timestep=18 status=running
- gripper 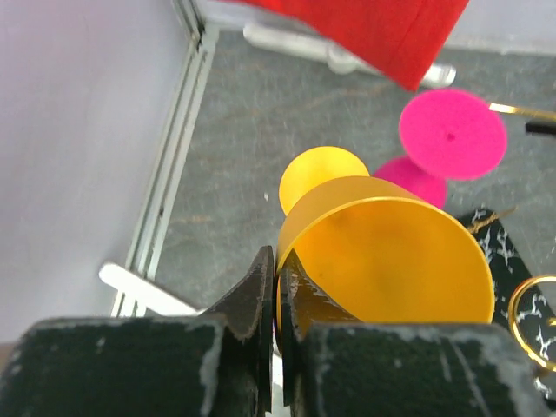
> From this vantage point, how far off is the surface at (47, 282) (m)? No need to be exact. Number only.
0.41
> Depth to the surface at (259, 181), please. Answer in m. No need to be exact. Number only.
0.55
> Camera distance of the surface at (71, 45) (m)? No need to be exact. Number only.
0.40
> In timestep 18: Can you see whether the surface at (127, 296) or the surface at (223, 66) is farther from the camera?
surface at (223, 66)
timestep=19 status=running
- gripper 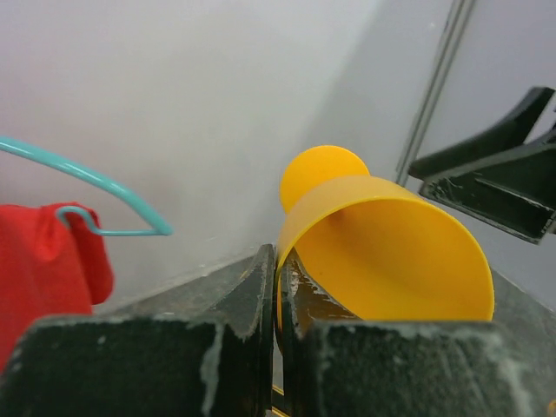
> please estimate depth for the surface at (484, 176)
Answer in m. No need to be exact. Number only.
0.23
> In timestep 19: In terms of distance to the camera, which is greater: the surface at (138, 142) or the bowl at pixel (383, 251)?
surface at (138, 142)
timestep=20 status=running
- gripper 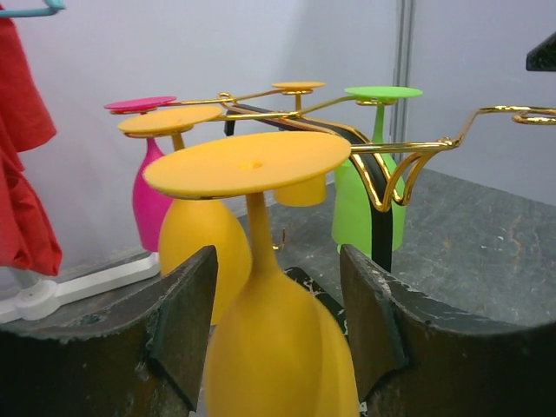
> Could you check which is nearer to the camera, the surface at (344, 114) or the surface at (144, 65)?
surface at (144, 65)
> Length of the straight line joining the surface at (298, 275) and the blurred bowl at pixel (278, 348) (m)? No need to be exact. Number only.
0.39
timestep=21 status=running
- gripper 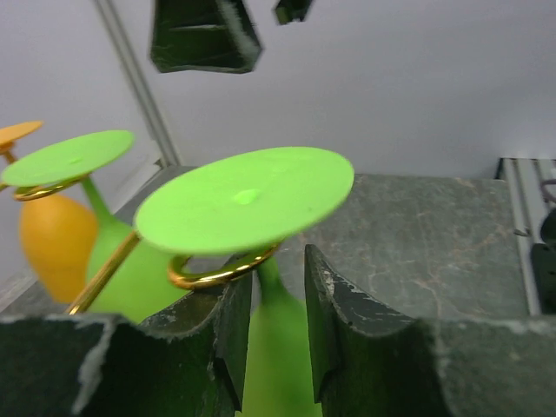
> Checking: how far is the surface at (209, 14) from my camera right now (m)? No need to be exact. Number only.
0.17
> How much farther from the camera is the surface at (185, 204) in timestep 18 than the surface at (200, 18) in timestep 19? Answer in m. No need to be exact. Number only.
0.13
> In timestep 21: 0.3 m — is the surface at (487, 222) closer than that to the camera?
No
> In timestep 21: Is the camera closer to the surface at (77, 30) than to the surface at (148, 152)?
Yes
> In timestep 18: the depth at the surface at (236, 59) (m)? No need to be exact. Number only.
0.63
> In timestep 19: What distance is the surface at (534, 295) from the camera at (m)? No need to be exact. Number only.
0.74
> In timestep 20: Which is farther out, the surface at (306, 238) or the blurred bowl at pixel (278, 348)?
surface at (306, 238)
